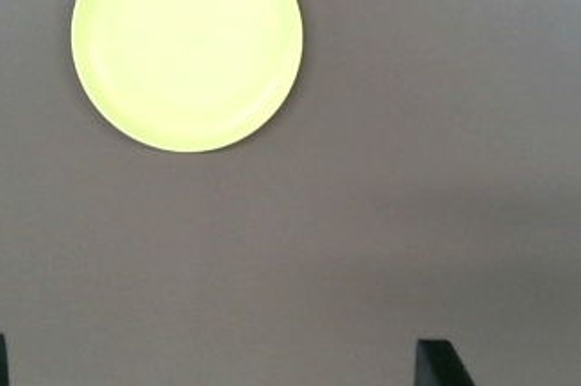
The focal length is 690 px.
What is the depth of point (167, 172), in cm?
58.7
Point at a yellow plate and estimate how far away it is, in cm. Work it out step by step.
Position in the image: (186, 15)
Endpoints: (70, 36), (301, 36)
Size in pixels = 301 - 70 = 231 px
True size ≈ 18.6 cm
Distance from the camera = focal length × true size / size in pixels = 690 × 18.6 / 231 = 55.6 cm
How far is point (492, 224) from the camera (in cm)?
60.2
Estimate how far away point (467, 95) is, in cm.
58.7
